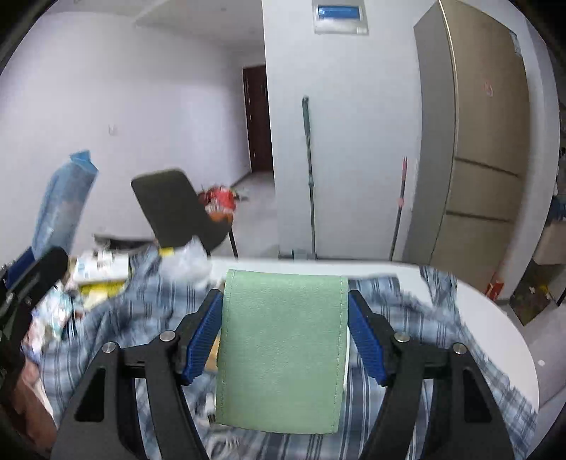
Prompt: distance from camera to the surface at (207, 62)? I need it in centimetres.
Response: The camera is 220.3 cm from the surface at (207, 62).

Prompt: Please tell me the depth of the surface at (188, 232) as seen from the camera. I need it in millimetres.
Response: Depth: 1049 mm.

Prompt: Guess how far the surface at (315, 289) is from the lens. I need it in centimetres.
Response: Roughly 11.4 cm.

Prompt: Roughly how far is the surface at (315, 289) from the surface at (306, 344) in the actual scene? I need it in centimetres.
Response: Roughly 3.0 cm in a straight line.

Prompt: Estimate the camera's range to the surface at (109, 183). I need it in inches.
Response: Approximately 51.2 in.

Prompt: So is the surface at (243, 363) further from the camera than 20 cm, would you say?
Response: no

